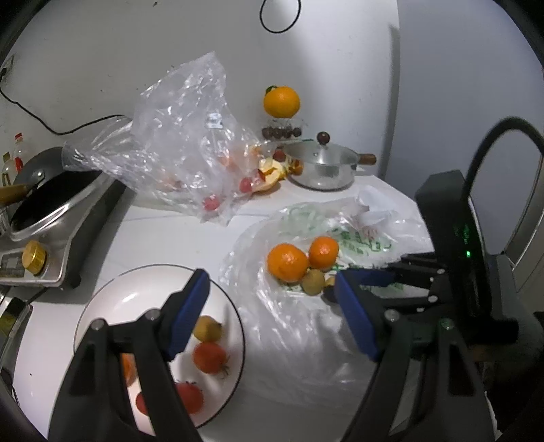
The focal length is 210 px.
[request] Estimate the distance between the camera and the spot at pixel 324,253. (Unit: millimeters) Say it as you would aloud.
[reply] Two hundred twenty-one millimetres
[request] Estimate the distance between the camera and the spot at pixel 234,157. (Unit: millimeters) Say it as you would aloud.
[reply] Three hundred forty-two millimetres
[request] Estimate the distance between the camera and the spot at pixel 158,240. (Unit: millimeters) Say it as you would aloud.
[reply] Two hundred eighty-one millimetres
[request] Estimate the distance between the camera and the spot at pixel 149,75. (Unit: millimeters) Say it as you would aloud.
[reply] Three hundred ninety-five millimetres
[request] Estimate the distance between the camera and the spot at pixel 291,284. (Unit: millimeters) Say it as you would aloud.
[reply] Two hundred twenty-one millimetres
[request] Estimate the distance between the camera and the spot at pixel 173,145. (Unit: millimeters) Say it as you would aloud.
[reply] Two hundred eighty millimetres
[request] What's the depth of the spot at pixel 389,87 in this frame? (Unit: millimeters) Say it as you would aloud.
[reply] Six hundred forty-eight millimetres
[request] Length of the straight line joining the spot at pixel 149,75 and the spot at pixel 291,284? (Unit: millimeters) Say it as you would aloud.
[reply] Six hundred ten millimetres
